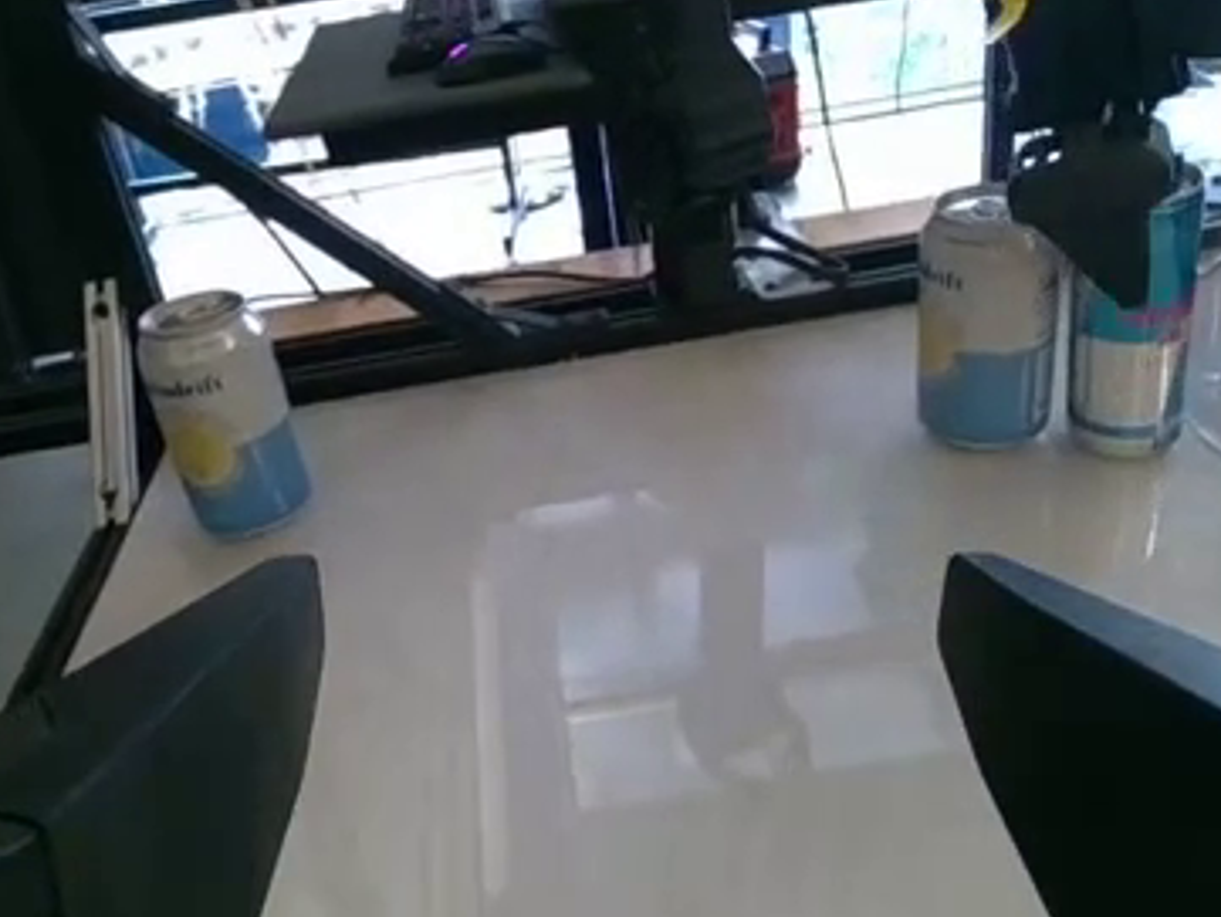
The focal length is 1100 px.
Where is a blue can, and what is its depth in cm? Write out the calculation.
Location: (1124, 340)
Edges: (1074, 303), (1192, 315)
Apparent size = √((1192 − 1074)² + (315 − 303)²) = 119 px
True size ≈ 5.3 cm
Depth = focal length × true size / apparent size = 1100 × 5.3 / 119 = 49.0 cm
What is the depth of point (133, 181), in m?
0.674
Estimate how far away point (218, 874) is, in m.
0.081
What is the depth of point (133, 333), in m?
0.702
